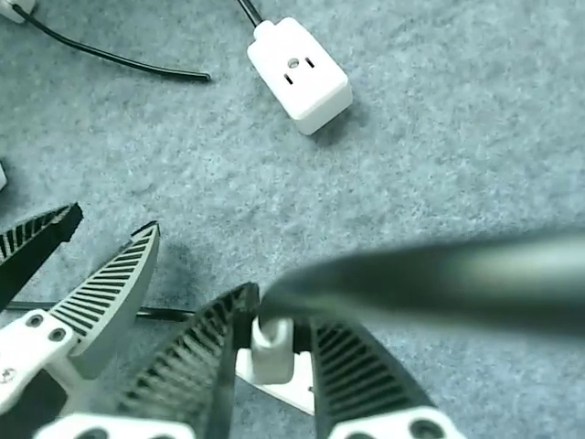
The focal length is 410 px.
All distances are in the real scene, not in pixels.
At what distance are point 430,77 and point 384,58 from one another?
0.079 ft

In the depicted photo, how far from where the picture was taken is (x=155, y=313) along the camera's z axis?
0.195m

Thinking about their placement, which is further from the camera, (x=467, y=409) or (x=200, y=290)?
(x=200, y=290)

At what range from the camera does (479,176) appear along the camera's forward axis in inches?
7.01

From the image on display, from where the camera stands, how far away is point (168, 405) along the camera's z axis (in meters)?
0.081

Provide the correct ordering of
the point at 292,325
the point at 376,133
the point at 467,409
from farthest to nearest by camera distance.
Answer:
the point at 376,133
the point at 467,409
the point at 292,325

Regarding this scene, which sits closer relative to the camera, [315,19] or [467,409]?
[467,409]

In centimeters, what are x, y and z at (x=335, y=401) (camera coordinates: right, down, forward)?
(0.7, 3.7, 8.4)

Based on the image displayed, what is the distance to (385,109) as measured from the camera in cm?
19.3

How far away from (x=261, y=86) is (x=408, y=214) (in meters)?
0.097

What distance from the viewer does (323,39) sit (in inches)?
8.14

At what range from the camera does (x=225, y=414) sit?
9.0 centimetres

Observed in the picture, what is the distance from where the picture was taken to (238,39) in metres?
0.217

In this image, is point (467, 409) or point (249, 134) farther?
point (249, 134)

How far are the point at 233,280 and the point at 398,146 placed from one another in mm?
98

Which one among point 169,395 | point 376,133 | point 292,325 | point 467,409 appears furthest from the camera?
point 376,133

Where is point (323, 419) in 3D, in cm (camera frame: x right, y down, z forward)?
(0.4, 3.9, 8.1)

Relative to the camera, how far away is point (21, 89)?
0.244m

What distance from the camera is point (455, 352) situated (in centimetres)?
16.8

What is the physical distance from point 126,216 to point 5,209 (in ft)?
0.254

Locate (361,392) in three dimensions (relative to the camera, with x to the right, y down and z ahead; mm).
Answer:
(12, 36, 86)

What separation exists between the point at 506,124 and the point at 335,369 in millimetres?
140

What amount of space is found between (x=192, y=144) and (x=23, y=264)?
0.092 m
